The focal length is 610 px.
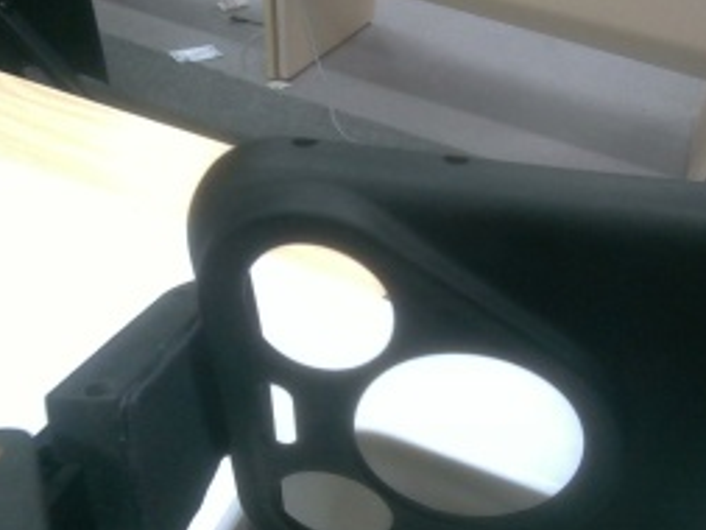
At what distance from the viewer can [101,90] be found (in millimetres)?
1462

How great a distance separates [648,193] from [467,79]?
1.935m

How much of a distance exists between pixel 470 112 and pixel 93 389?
176.5 cm

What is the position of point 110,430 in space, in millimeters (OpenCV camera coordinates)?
(-26, 18, 70)

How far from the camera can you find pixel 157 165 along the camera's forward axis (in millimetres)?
383

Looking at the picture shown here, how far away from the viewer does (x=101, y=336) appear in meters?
0.262

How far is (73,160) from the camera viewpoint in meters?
0.383

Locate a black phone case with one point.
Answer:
(509, 389)

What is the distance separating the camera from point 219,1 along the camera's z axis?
2.142 metres

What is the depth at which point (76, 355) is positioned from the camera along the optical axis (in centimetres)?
25.4

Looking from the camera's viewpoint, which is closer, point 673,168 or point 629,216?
point 629,216

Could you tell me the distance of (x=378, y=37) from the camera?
203.9 cm

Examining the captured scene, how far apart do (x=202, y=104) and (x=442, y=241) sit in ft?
5.555

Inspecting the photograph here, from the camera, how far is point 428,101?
5.765ft

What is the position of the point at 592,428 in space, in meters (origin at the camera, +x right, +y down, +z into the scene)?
(0.031, 0.021, 0.076)

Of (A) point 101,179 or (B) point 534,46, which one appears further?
(B) point 534,46

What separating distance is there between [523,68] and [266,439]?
2.091m

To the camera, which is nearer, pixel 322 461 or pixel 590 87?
pixel 322 461
